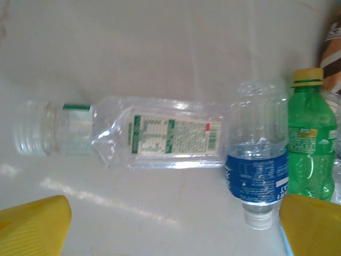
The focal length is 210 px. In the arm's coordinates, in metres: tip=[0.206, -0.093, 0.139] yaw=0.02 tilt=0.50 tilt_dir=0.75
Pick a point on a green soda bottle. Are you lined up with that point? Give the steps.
Green soda bottle: pixel (311, 155)
Where the gripper would land: (139, 164)
Error right in the picture: about 0.188 m
Error up in the picture: about -0.013 m, ignoring height (the point only appears above the landing spot because of the viewpoint)
Picture right, in the arm's axes = (cos(yaw), sin(yaw)) = (cos(0.02), sin(0.02)) = (1.000, 0.020)
Picture up, in the arm's axes = (-sin(yaw), cos(yaw)) = (-0.020, 1.000)
Move = error right * picture right + error up * picture up = 0.188 * (1.000, 0.020) + (-0.013) * (-0.020, 1.000) = (0.188, -0.009) m
Goal = tip + move = (0.206, -0.093) + (0.188, -0.009) = (0.394, -0.102) m
Length of the move = sqrt(0.188^2 + (-0.009)^2) = 0.188 m
Lined up (within 0.02 m)? 0.188 >= 0.02, so no
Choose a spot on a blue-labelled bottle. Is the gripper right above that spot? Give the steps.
Blue-labelled bottle: pixel (258, 171)
Where the gripper would land: (139, 164)
Error right in the picture: about 0.114 m
Error up in the picture: about -0.020 m
Picture right, in the arm's axes = (cos(yaw), sin(yaw)) = (cos(0.02), sin(0.02)) = (1.000, 0.020)
Picture up, in the arm's axes = (-sin(yaw), cos(yaw)) = (-0.020, 1.000)
Move = error right * picture right + error up * picture up = 0.114 * (1.000, 0.020) + (-0.020) * (-0.020, 1.000) = (0.114, -0.018) m
Goal = tip + move = (0.206, -0.093) + (0.114, -0.018) = (0.320, -0.111) m
Length of the move = sqrt(0.114^2 + (-0.018)^2) = 0.115 m
Lined up (within 0.02 m)? 0.115 >= 0.02, so no
